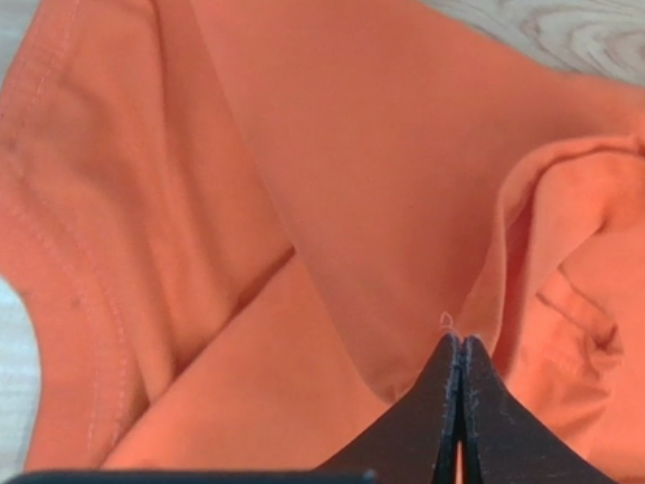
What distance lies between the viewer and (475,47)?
0.253 meters

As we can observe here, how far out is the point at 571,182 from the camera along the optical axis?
25.6 centimetres

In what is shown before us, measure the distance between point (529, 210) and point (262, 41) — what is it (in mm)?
116

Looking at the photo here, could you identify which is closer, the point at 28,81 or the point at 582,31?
the point at 28,81

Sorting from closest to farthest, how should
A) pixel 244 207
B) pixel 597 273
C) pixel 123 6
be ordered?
pixel 123 6, pixel 244 207, pixel 597 273

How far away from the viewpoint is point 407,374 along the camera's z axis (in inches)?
9.37

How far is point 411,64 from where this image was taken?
25.0cm

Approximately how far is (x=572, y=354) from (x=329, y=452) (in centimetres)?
11.5

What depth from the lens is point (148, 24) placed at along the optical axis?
9.40 inches

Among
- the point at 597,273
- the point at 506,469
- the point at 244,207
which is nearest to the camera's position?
the point at 506,469

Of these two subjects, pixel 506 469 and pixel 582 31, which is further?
pixel 582 31

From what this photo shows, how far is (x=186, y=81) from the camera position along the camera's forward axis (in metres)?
0.246

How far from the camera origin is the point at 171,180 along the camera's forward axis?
0.815 feet

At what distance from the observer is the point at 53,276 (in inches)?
9.70

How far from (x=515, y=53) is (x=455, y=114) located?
35mm

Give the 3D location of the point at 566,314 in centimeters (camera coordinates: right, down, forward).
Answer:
(10.8, 3.2, 28.2)

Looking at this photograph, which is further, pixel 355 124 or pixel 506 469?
pixel 355 124

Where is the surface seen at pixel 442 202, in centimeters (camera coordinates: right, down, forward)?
(4.7, -1.5, 25.7)

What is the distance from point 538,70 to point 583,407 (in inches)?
5.90

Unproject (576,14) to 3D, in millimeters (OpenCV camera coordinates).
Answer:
(102, -93, 261)

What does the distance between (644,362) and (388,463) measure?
26.0cm

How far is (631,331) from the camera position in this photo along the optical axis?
290 mm

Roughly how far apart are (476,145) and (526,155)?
20 mm
